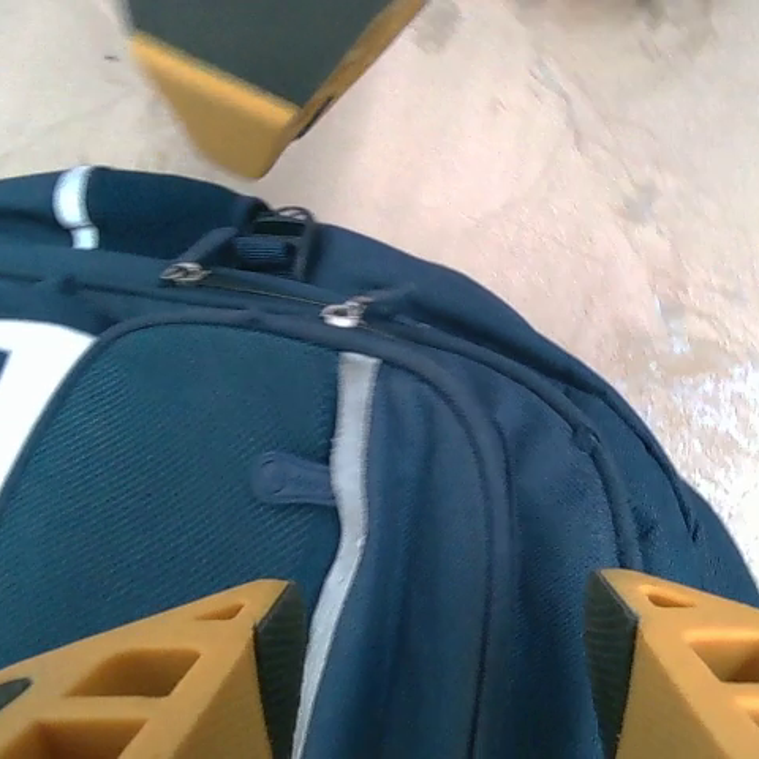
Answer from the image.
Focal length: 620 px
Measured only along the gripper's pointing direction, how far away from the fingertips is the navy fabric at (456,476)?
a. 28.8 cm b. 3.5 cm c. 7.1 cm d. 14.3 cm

c

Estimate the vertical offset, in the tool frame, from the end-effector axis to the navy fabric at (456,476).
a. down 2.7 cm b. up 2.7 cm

a

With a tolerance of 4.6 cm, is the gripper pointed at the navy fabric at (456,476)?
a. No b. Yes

b

